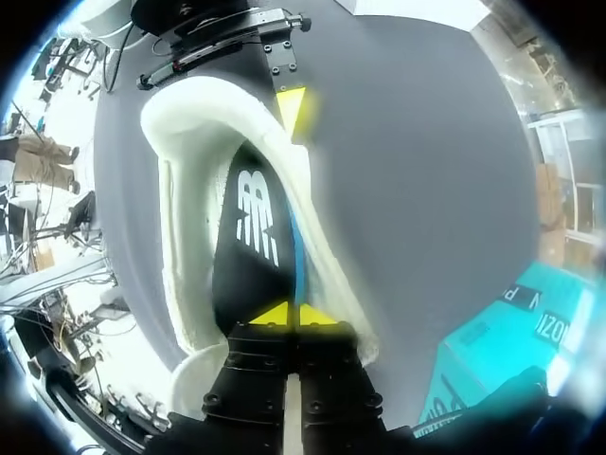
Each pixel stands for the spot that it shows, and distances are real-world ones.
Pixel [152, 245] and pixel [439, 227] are 29.6 cm apart.
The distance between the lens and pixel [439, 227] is 16.3 cm.
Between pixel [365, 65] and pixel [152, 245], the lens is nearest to pixel [365, 65].
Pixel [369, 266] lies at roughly 16.9 cm from the camera.
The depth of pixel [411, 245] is 16.6 cm.
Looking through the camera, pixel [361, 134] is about 15.4 cm away.
